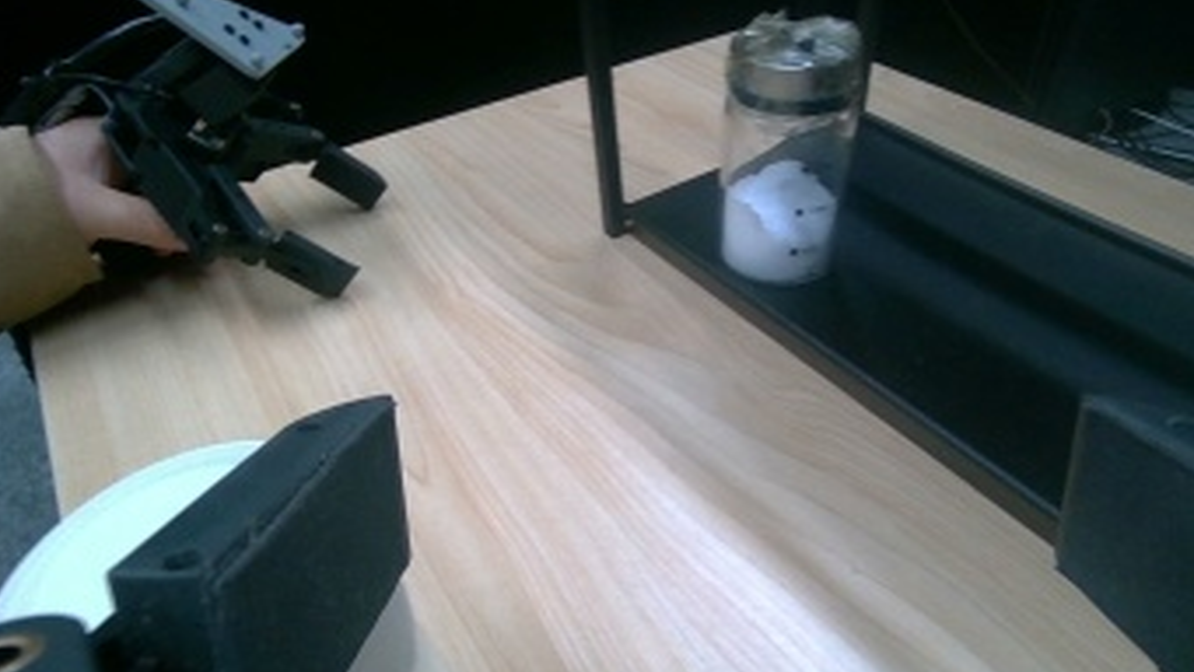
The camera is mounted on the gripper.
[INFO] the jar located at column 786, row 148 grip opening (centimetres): 6.6
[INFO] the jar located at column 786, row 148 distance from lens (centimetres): 37.5
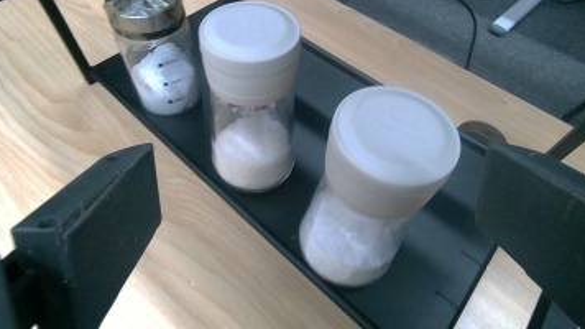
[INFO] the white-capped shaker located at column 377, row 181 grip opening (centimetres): 5.2
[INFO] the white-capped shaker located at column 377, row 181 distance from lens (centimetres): 15.1
